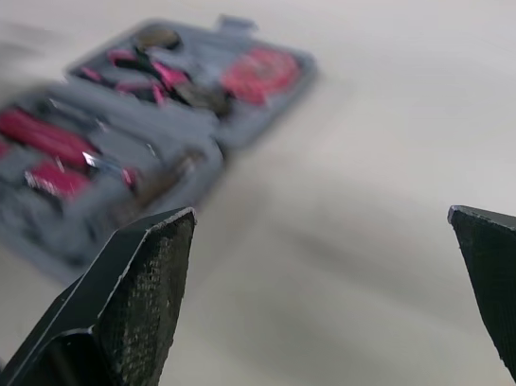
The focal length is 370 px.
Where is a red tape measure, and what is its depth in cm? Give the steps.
Location: (264, 73)
Edge pixels: (233, 94), (290, 55)
Size in pixels = sqrt((290 - 233)^2 + (94 - 55)^2) = 69 px
Physical size ≈ 5.7 cm
Distance = focal length * physical size / size in pixels = 370 * 5.7 / 69 = 30.6 cm
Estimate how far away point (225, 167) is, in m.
0.25
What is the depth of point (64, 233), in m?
0.21
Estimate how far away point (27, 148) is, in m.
0.26
